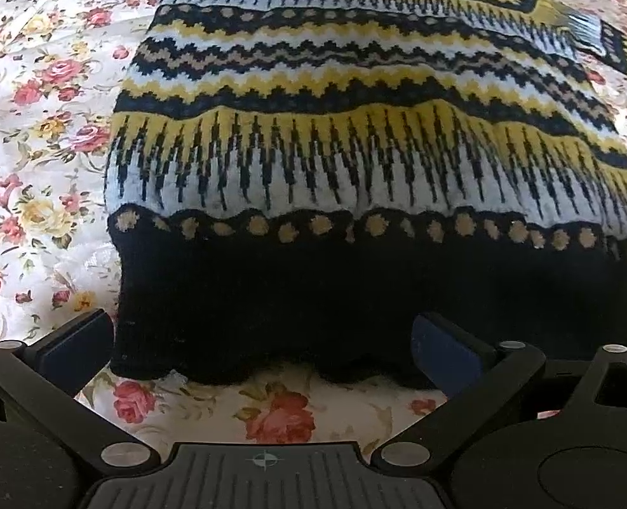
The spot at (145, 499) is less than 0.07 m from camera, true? yes
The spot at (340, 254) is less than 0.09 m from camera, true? no
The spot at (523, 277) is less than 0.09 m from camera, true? no
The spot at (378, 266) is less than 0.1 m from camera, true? no
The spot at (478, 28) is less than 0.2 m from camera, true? no
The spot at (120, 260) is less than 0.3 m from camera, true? yes
